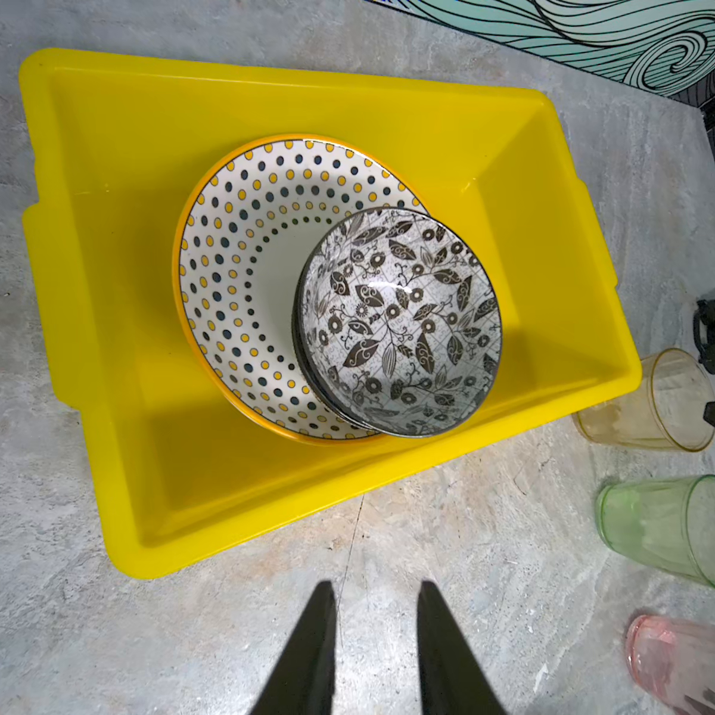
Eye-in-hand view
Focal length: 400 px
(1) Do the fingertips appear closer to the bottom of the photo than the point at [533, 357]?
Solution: Yes.
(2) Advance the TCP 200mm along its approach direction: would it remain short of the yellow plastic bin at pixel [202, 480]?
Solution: No.
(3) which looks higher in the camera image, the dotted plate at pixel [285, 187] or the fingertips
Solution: The dotted plate at pixel [285, 187] is higher in the camera image.
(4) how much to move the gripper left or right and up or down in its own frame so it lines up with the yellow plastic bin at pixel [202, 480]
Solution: Move 112mm left and 94mm down.
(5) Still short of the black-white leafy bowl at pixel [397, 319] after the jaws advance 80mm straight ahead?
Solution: Yes.
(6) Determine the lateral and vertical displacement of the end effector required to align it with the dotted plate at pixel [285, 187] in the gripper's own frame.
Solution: Shift 61mm left and 66mm up.
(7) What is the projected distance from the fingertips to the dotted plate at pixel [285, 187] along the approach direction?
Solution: 255mm more.
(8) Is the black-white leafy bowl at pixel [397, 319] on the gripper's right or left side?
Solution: Easy: right.
